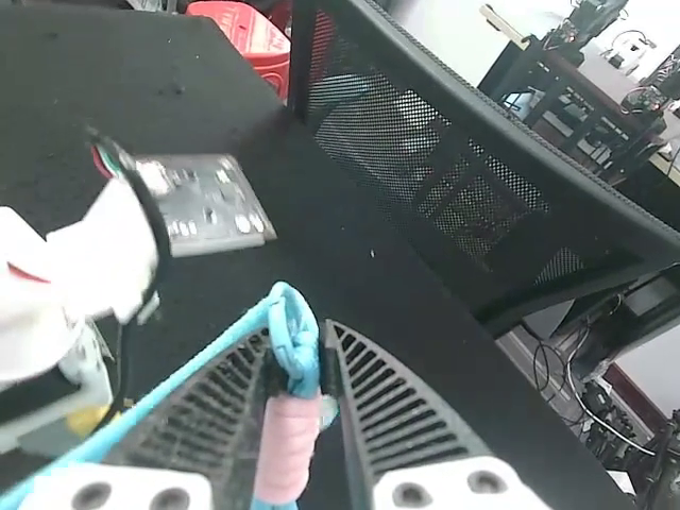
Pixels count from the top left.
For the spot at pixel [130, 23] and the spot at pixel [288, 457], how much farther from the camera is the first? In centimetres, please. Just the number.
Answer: 49.0
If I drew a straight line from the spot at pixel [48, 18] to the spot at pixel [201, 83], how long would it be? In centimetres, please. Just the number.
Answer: 18.7
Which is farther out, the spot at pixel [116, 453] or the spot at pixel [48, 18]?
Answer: spot at pixel [48, 18]
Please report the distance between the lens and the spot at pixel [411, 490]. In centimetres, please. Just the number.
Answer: 7.6
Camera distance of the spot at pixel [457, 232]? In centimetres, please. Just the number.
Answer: 56.6
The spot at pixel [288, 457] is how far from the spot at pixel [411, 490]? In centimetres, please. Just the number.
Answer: 6.5
